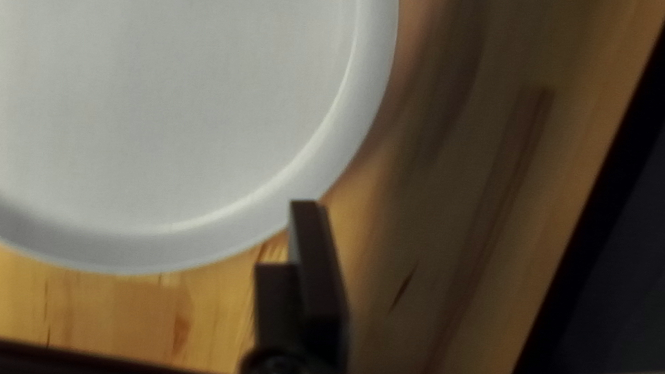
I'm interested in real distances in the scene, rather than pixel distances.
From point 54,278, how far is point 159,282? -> 59 mm
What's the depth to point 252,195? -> 353 mm
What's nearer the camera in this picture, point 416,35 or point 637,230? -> point 416,35
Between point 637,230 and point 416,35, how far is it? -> 163 mm
